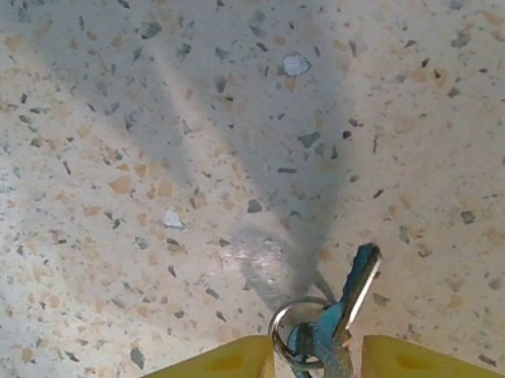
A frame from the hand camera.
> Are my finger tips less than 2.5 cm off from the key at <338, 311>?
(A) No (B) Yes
(B) Yes
